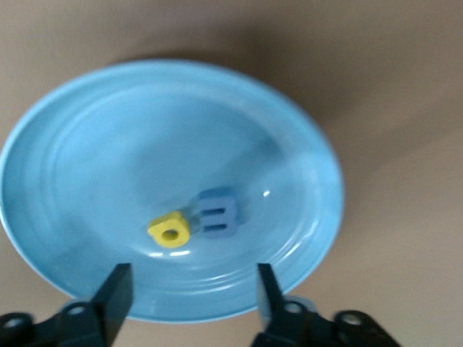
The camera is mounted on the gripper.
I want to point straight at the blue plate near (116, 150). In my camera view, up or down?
Up, in its own frame.

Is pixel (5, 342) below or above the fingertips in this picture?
Pixel (5, 342) appears below the fingertips in the picture.

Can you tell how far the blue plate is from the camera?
17.6 cm.

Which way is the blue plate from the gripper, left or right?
Left, that's it.

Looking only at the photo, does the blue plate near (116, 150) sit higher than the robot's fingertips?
Yes.

